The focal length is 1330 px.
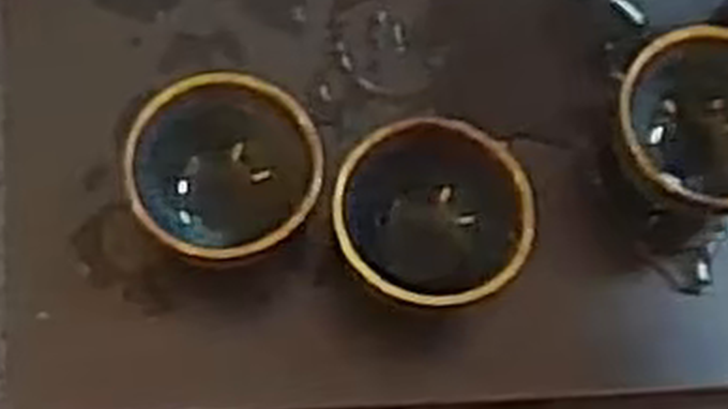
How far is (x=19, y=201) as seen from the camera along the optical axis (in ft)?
1.506

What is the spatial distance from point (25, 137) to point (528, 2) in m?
0.193

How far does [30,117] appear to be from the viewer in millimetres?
471

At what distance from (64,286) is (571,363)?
0.179 meters

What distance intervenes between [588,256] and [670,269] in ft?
0.094

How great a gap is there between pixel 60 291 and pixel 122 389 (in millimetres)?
40

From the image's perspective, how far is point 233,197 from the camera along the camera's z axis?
0.451m

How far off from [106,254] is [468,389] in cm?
13.6

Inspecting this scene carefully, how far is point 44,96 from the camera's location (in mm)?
474

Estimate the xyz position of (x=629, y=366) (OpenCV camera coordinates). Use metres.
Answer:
(0.093, 0.057, 0.474)

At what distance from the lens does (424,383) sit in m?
0.473

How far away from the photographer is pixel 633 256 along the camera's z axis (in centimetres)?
48.2

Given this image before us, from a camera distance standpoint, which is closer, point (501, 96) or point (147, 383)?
point (147, 383)

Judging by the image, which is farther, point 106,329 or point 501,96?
point 501,96

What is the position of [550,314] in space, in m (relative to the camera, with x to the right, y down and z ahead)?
(0.066, 0.039, 0.479)

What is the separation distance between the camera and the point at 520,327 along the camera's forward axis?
478 mm

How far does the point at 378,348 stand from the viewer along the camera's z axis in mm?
472

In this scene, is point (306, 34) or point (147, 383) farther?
point (306, 34)

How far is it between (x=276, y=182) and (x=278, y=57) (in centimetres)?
5.9

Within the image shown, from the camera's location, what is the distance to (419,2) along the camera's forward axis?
0.503 metres

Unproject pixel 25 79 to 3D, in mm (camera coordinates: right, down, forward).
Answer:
(-123, -45, 477)
